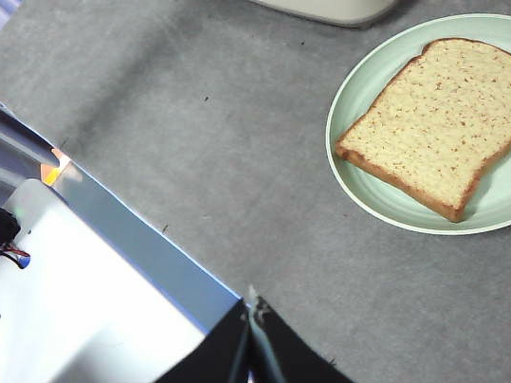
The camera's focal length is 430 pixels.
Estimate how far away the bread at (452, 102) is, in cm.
35.9
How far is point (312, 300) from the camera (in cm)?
36.1
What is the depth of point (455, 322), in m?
0.313
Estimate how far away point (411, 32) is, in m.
0.377
